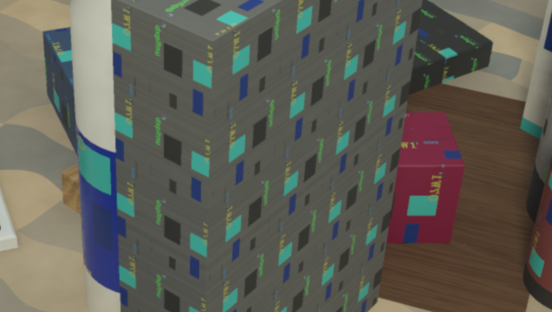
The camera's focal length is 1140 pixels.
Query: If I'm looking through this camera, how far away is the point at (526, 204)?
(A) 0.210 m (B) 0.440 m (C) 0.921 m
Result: C
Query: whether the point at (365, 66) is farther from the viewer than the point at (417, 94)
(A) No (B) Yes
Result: A
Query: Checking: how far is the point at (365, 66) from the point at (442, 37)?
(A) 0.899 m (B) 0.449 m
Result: B
